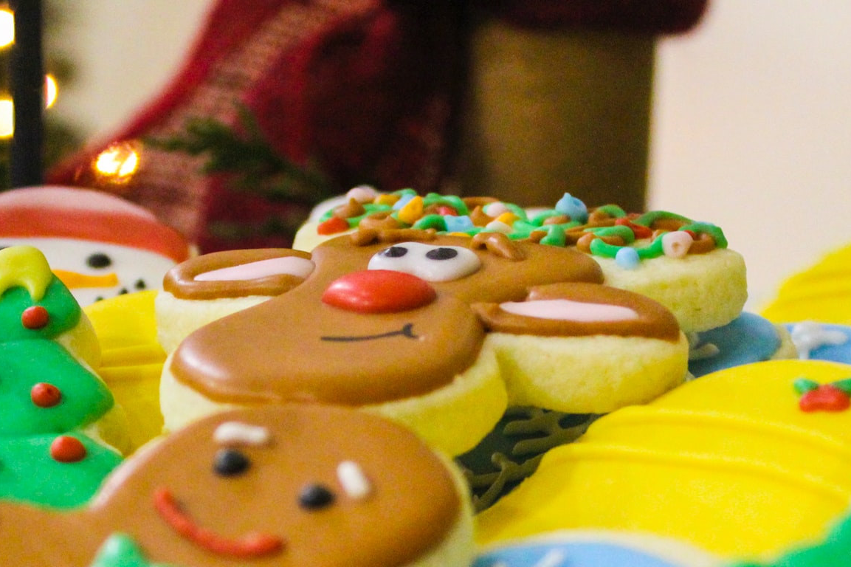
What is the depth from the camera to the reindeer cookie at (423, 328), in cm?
51.6
